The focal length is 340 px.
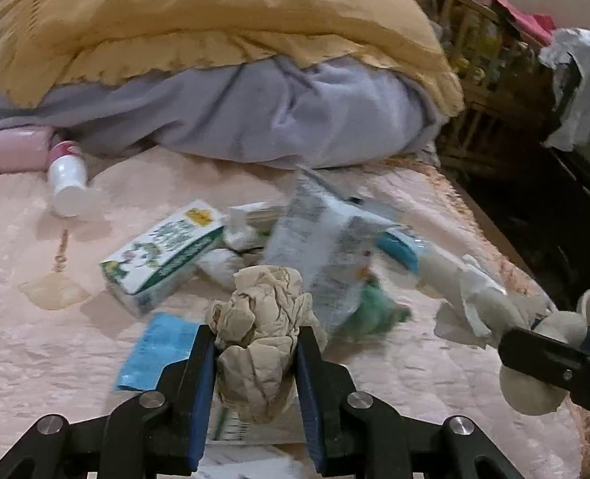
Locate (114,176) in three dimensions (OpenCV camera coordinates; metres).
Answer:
(-0.206, -0.076, 0.352)

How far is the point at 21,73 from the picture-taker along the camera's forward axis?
0.288 meters

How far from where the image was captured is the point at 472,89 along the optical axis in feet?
3.221

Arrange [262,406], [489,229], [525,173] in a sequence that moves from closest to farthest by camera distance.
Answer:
[262,406] < [489,229] < [525,173]

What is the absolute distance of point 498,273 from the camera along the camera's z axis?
34.8cm

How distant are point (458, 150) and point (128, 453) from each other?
1.348 meters

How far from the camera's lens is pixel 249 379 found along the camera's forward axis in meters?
0.100

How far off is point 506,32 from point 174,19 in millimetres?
1116

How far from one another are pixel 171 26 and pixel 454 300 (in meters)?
0.396

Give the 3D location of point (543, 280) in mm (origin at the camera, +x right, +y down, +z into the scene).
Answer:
(1079, 157, 1173)

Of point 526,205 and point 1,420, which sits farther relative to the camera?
point 526,205

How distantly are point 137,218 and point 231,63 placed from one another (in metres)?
0.206

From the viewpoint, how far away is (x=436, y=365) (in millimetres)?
257

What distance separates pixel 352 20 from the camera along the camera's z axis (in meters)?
0.348

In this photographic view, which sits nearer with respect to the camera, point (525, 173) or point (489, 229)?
point (489, 229)

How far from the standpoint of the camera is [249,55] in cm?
35.7

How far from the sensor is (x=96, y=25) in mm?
291
